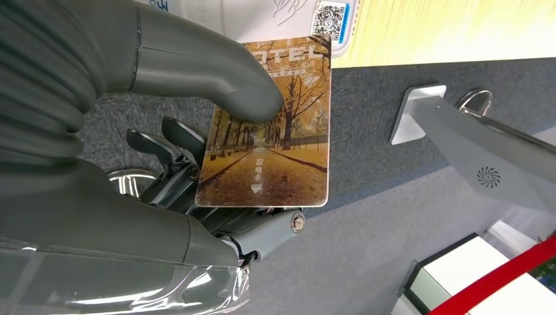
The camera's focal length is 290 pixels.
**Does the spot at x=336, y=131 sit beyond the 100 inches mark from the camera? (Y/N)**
N

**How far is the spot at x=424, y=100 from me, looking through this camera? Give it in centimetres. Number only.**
156.3

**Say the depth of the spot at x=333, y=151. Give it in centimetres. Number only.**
153.4

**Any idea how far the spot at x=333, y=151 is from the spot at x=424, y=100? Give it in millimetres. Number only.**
574

